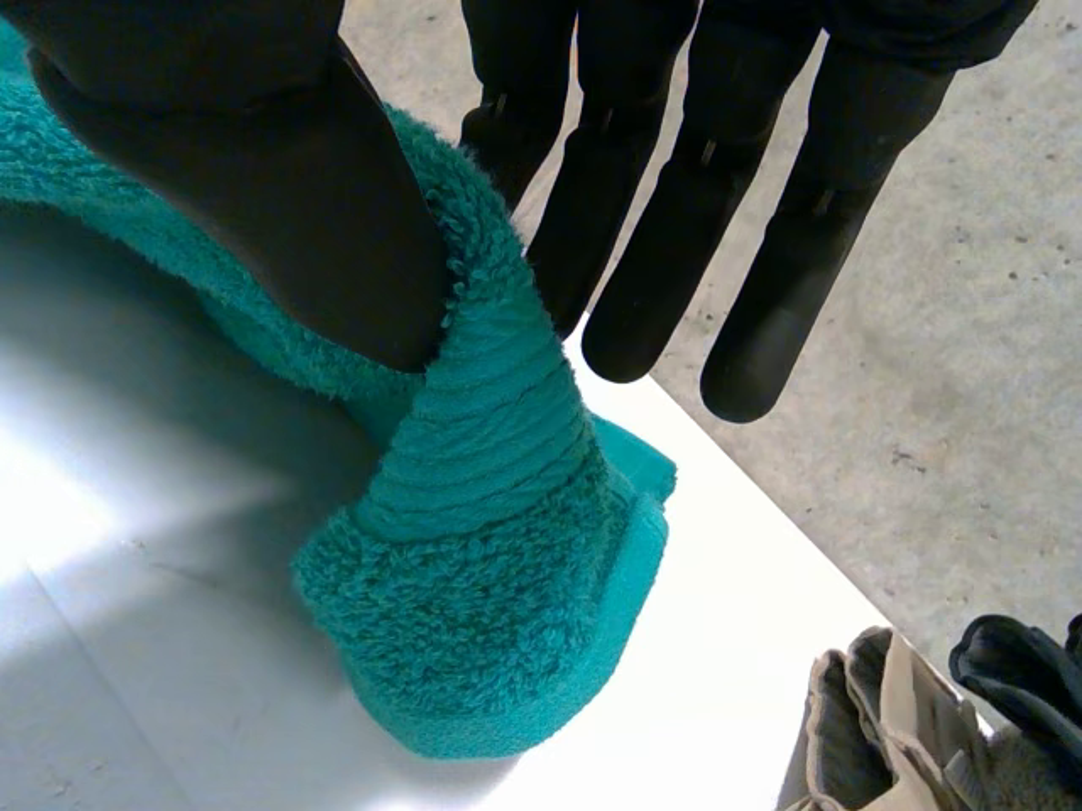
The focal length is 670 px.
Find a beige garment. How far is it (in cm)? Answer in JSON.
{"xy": [891, 742], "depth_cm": 23.7}
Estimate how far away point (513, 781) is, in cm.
18.3
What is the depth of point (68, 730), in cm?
12.5
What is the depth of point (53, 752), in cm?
12.1
